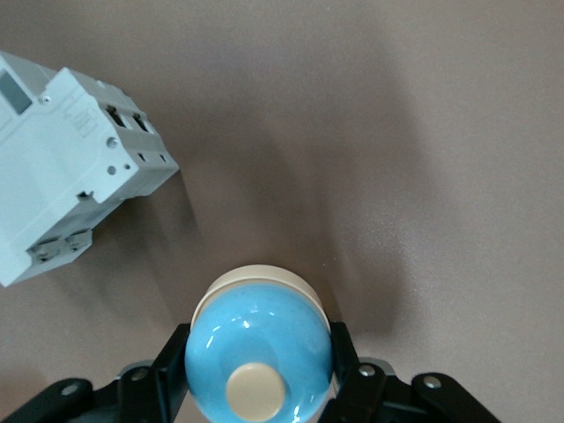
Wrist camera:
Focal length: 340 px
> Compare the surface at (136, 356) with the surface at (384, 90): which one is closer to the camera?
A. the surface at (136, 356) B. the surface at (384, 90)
B. the surface at (384, 90)
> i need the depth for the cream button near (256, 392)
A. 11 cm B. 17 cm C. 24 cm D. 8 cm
A. 11 cm
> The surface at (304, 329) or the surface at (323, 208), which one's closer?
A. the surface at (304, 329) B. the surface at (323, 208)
A. the surface at (304, 329)
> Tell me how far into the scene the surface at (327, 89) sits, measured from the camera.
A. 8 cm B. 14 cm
B. 14 cm
